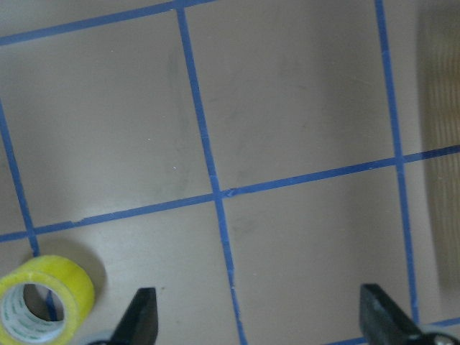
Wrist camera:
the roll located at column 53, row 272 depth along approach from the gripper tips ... 232 millimetres.
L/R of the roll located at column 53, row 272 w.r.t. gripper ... Left.
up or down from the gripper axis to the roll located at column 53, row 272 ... Down.
